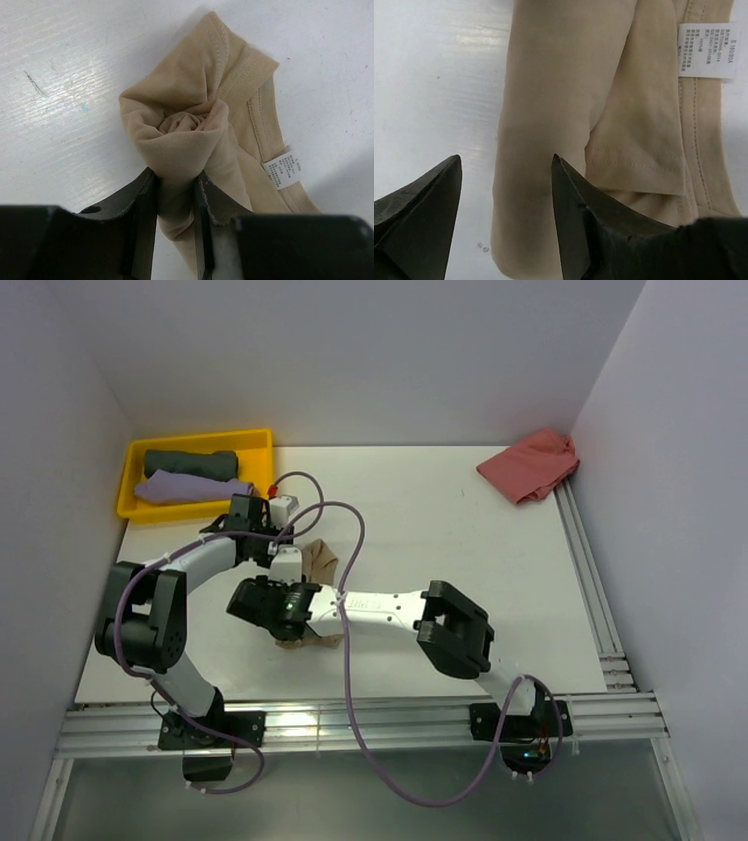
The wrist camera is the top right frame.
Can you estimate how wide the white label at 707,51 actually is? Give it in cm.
The white label at 707,51 is approximately 3.2 centimeters in width.

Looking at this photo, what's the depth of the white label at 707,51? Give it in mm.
The white label at 707,51 has a depth from the camera of 188 millimeters.

